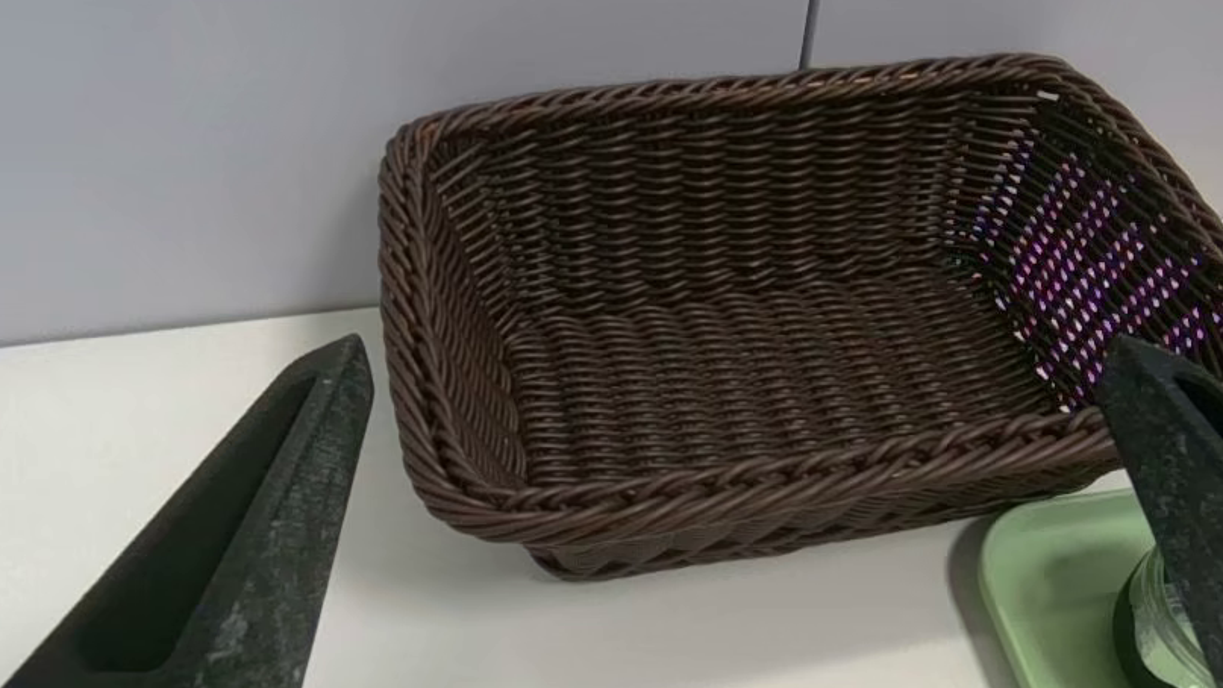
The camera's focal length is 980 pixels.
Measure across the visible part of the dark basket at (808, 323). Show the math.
True span ~ 19.0 cm
Edges: (805, 72), (873, 535)
Span in pixels = sqrt((873 - 805)**2 + (535 - 72)**2) = 468 px
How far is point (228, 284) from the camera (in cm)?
43.7
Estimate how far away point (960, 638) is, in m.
0.358
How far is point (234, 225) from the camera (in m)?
0.414
